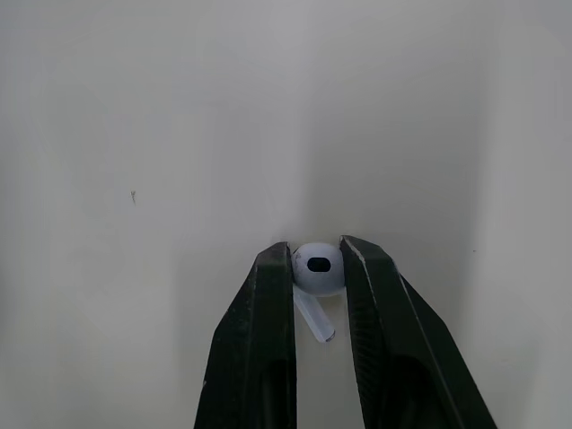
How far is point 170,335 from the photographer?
0.112 meters

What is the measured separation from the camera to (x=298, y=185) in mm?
99

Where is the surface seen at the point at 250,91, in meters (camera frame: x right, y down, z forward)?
(-0.009, -0.033, 0.094)

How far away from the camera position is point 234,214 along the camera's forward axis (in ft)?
0.336

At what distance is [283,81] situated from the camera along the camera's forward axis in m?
0.093

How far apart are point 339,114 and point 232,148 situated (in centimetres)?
3.1

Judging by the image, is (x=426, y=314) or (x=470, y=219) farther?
(x=470, y=219)

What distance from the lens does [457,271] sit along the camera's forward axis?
0.101 meters

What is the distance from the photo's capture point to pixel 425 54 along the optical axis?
0.089m

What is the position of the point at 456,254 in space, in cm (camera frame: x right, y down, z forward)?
(4.9, 1.1, 10.0)

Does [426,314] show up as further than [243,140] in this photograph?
No

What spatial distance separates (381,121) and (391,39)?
0.020 meters

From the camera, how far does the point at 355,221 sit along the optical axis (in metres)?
0.101

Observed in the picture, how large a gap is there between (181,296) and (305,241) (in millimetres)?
42

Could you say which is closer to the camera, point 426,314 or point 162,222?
point 426,314

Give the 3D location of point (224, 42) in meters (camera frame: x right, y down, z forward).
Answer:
(-0.016, -0.045, 0.092)

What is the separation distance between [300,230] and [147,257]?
4.7cm

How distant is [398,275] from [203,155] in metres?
0.061

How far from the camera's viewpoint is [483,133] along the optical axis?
92mm

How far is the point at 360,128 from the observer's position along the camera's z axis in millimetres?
94
